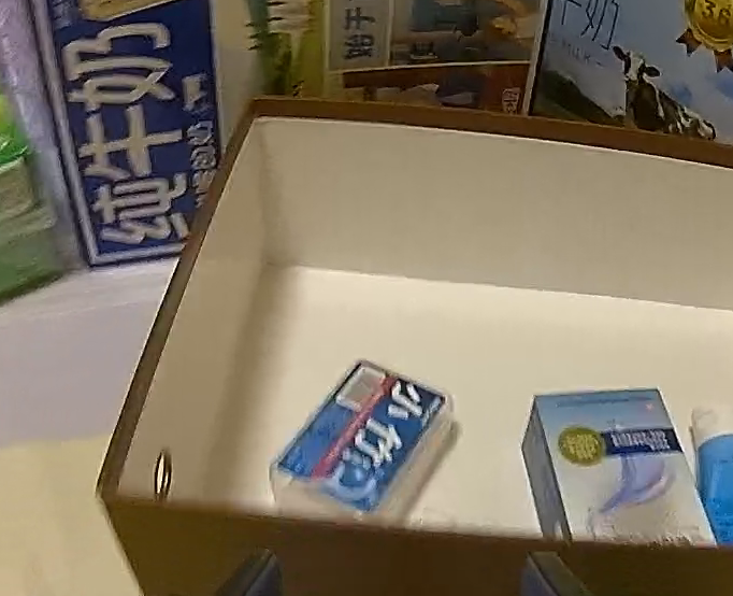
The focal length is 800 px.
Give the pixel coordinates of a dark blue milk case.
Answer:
(273, 45)

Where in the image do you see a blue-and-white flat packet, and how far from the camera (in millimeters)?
(364,440), 354 millimeters

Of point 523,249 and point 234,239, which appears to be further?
point 523,249

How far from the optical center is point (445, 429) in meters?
0.386

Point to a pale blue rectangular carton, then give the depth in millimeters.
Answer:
(606, 465), 335 millimeters

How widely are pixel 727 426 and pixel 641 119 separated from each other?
228mm

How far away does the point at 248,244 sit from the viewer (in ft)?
1.397

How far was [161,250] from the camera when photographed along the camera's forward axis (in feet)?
1.587

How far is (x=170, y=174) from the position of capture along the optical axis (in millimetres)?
449

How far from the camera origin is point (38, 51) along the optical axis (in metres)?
0.375

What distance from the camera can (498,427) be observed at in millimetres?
401

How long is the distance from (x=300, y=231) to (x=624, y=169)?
0.186m

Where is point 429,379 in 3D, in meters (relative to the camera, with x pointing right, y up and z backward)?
(0.033, -0.043, -0.426)

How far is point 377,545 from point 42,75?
30.0cm

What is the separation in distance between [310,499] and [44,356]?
0.636 ft

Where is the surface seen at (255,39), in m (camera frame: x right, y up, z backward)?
(-0.058, 0.136, -0.403)

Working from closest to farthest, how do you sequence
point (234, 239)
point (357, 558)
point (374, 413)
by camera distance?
1. point (357, 558)
2. point (374, 413)
3. point (234, 239)

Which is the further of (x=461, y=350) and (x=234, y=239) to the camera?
(x=461, y=350)

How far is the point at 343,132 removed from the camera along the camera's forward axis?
41.6 cm

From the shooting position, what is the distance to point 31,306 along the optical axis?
1.505 ft

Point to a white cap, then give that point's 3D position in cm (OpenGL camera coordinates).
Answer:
[709, 421], at (17.2, -6.0, -37.5)
